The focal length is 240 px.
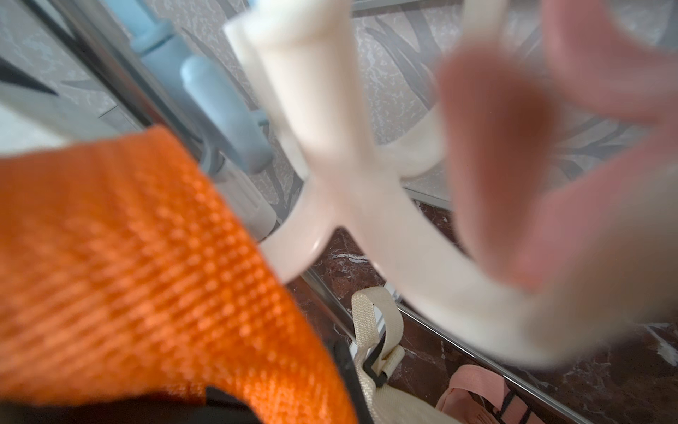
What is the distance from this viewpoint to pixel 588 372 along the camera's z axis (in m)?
0.33

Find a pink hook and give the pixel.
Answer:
(494, 155)

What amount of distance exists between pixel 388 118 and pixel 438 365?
43.7 cm

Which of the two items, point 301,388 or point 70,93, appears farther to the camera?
point 70,93

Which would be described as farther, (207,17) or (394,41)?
(207,17)

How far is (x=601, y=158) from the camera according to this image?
0.33m

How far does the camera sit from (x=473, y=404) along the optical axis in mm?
319

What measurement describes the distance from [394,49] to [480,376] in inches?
18.44

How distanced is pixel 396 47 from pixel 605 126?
302mm

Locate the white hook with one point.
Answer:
(331, 165)

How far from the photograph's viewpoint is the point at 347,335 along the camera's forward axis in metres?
0.45

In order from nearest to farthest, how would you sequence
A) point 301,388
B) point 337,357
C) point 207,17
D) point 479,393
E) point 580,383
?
point 301,388, point 337,357, point 479,393, point 580,383, point 207,17

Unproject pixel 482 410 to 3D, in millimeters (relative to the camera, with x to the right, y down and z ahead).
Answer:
(205, 248, 321)

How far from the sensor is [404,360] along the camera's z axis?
0.40 metres

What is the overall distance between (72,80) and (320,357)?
0.50 metres

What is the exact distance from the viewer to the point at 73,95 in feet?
1.12

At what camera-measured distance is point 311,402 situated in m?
0.06

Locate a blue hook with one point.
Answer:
(219, 99)

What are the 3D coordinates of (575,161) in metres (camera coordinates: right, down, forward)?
(0.366, -0.073, 0.356)

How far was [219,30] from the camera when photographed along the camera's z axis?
1.472ft
